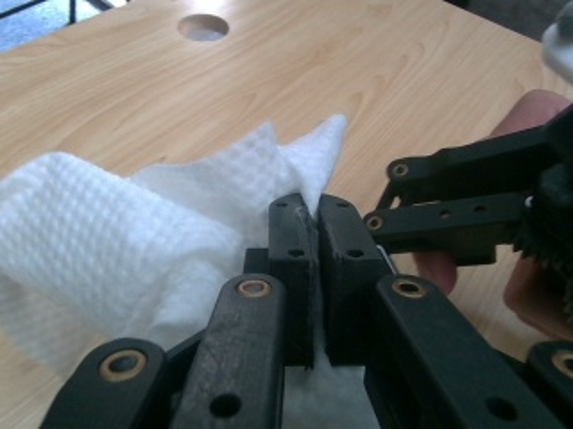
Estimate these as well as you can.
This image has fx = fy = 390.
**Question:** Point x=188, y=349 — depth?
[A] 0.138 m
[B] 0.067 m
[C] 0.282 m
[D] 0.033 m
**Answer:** [B] 0.067 m

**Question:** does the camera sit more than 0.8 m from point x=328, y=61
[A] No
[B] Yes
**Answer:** [A] No

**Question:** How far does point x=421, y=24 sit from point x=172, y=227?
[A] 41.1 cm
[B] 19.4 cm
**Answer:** [A] 41.1 cm

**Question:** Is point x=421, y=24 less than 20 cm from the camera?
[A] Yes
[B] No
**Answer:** [B] No

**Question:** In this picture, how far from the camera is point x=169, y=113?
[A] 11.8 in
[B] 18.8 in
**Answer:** [A] 11.8 in

